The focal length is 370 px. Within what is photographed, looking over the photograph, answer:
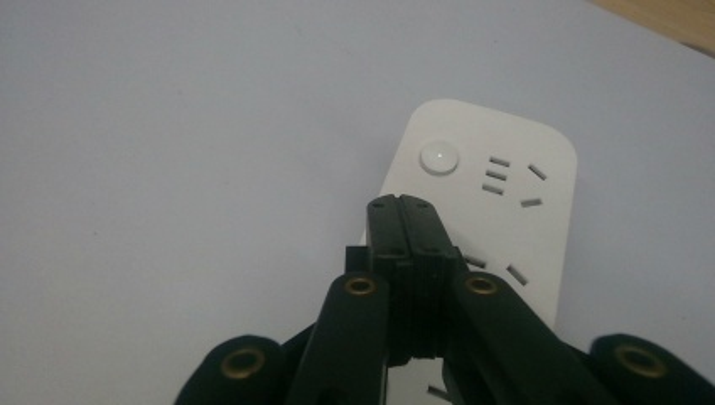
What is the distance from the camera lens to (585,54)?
0.207 m

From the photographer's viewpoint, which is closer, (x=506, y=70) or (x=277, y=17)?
(x=506, y=70)

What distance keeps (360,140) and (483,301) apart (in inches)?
5.20

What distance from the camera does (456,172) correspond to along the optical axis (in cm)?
13.7

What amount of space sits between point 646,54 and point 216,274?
0.255m

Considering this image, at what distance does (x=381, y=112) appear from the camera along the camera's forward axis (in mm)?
191

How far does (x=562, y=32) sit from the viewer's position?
0.706 feet

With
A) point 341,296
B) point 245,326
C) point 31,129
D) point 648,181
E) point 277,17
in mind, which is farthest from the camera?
point 277,17

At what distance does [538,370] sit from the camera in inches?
1.87

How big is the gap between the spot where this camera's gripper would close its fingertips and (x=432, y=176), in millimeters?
35

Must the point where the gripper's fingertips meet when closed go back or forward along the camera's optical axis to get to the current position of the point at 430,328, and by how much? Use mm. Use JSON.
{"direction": "back", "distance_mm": 40}

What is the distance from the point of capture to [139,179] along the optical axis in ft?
0.576

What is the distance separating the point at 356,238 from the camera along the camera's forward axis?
0.160 metres

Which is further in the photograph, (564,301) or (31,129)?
(31,129)

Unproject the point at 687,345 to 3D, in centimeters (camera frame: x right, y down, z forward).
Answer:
(12.5, 5.4, 13.8)

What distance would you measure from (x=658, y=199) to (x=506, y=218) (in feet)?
0.304

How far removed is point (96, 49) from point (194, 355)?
19.3 cm

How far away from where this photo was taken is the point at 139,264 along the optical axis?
0.156 m

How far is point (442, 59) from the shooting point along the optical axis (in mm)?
208

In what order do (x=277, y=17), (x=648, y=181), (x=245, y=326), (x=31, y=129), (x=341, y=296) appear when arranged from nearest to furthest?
(x=341, y=296), (x=245, y=326), (x=648, y=181), (x=31, y=129), (x=277, y=17)

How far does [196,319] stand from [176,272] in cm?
2.3

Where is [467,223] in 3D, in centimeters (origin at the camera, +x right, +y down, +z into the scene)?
(3.9, 0.7, 12.7)

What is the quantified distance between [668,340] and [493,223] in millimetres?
85

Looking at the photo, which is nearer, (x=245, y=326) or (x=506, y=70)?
(x=245, y=326)

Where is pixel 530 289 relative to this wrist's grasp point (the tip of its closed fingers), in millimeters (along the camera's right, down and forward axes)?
(47, 21, 4)

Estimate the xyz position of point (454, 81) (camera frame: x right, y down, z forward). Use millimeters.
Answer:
(53, -66, 200)

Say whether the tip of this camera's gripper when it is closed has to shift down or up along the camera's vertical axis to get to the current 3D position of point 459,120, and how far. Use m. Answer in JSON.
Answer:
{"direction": "up", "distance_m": 0.039}
